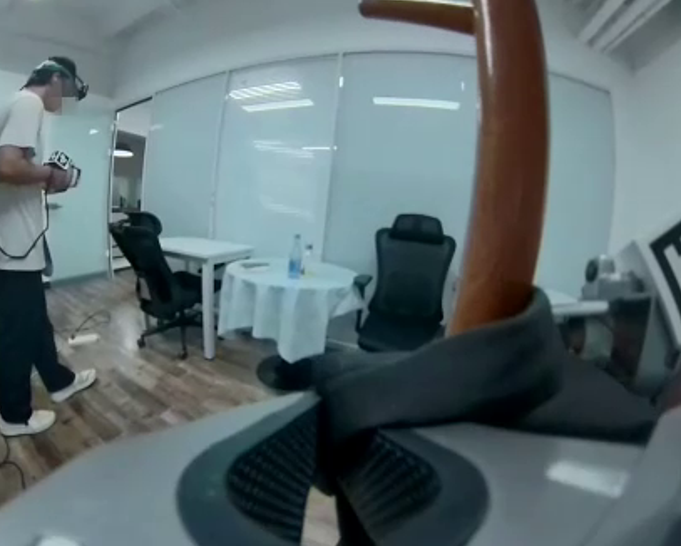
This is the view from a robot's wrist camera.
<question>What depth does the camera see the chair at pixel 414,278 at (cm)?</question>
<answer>Approx. 164.0 cm</answer>
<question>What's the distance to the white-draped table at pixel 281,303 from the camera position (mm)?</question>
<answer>Approx. 1150 mm</answer>
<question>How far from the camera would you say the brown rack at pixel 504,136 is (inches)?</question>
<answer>Approx. 3.3 in</answer>
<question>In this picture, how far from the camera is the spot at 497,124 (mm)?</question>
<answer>Approx. 84 mm</answer>
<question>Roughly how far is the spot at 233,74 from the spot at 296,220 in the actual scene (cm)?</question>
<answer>Approx. 159.9 cm</answer>
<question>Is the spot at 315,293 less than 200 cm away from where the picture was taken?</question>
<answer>Yes</answer>
